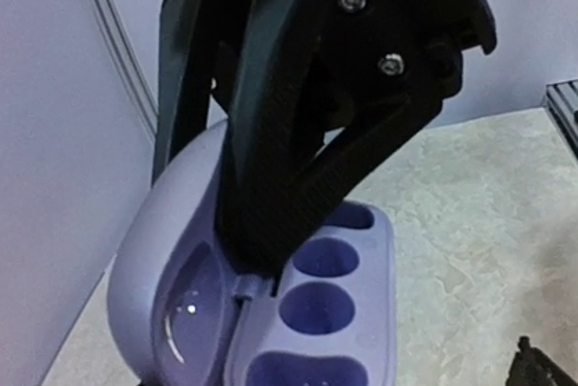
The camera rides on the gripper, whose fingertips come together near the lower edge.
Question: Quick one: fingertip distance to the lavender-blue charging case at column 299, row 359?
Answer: Around 32 millimeters to the lavender-blue charging case.

